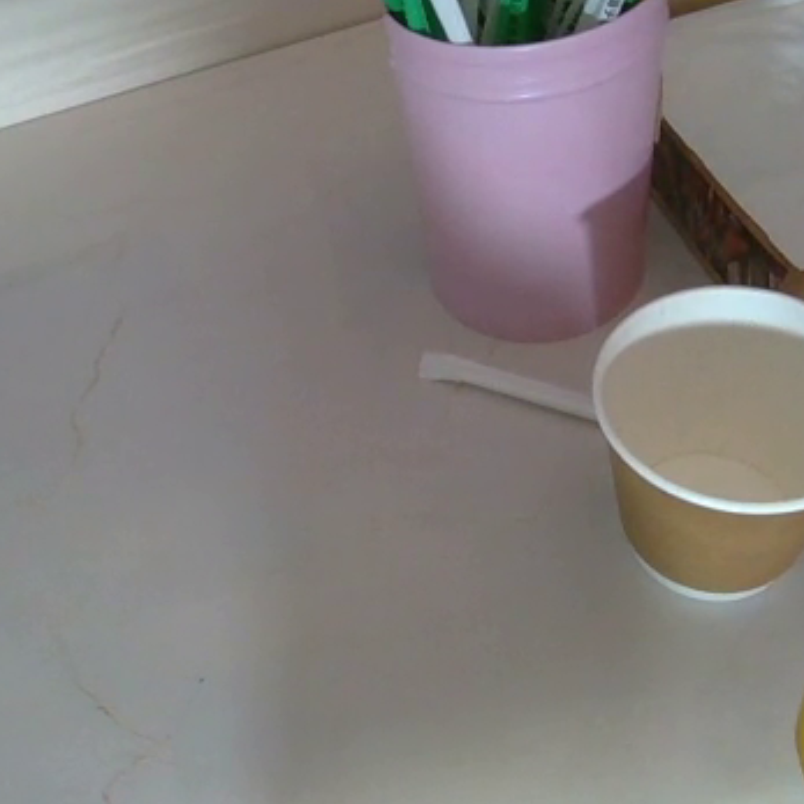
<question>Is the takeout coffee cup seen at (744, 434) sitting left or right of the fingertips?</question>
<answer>right</answer>
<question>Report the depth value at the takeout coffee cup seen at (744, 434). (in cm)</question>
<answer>35.1</answer>
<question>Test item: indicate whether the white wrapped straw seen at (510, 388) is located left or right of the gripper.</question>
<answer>right</answer>
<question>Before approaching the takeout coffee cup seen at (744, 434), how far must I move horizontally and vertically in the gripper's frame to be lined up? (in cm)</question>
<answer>15.9 right, 10.5 down</answer>
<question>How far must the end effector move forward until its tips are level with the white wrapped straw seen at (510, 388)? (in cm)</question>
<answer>29.6</answer>
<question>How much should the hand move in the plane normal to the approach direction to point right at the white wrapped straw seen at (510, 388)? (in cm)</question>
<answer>7.9 right, 11.6 down</answer>
